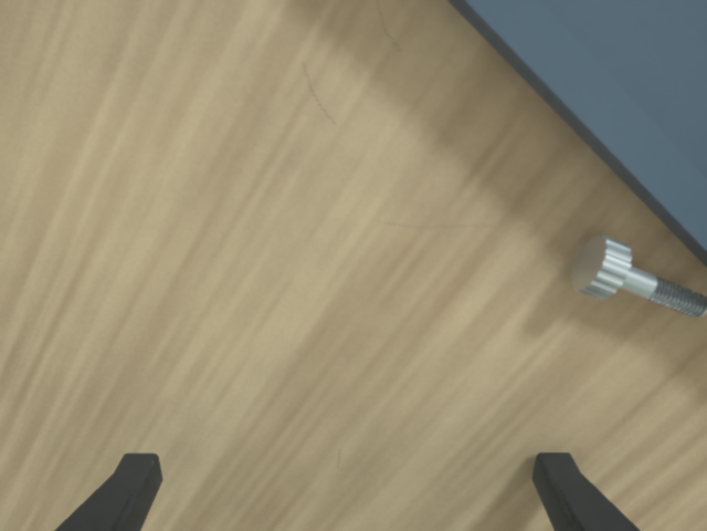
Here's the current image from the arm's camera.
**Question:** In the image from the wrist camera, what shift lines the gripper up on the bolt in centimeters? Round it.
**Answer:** 5 to the right / 5 up

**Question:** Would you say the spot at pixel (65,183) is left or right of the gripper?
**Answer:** left

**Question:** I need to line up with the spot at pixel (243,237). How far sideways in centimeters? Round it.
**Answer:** 2 to the left

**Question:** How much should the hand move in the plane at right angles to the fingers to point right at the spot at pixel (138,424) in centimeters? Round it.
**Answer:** 5 to the left / 0 up

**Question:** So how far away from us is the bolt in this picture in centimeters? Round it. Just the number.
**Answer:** 9

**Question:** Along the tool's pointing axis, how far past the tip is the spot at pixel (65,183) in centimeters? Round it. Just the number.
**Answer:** 2

